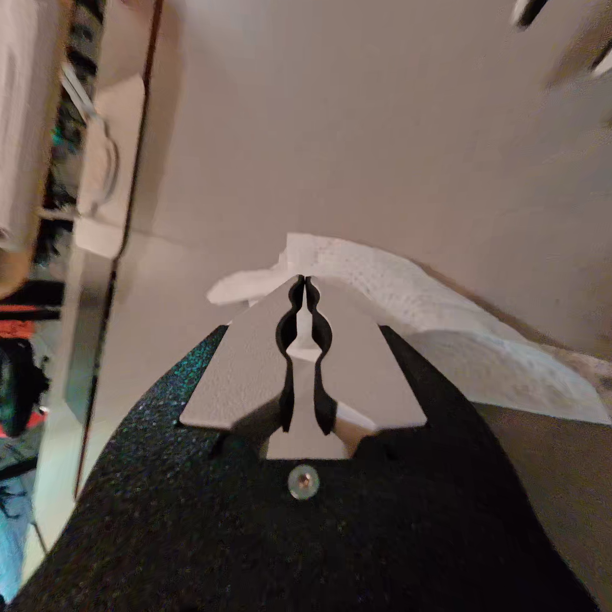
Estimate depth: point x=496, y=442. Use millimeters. 61mm
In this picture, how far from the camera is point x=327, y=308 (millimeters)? 107mm
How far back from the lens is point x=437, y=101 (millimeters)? 137mm
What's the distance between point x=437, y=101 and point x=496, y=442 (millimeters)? 163mm
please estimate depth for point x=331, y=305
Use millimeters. 109mm
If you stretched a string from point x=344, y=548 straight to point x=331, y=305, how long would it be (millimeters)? 78mm
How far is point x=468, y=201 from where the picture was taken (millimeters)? 129mm
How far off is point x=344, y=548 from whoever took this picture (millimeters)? 42mm
